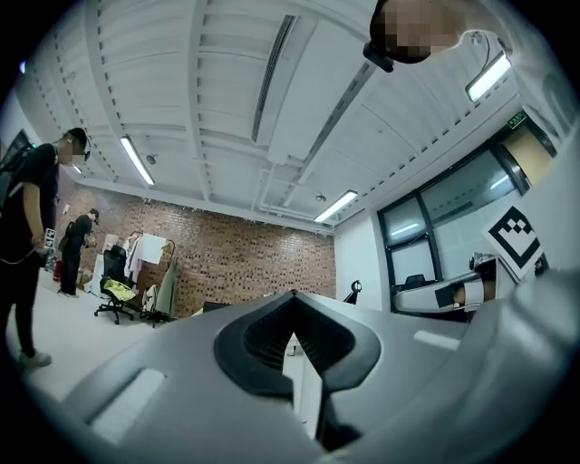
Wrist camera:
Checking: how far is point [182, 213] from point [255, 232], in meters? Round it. around 1.7 metres
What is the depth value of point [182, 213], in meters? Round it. around 2.6 metres
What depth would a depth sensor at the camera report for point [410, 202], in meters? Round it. around 2.1 metres
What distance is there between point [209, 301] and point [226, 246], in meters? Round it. around 1.2 metres
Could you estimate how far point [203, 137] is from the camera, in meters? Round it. around 1.6 metres
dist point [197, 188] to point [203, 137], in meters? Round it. around 1.5 metres
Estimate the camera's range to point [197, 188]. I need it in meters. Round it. around 2.8 metres
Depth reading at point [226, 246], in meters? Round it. around 2.7 metres
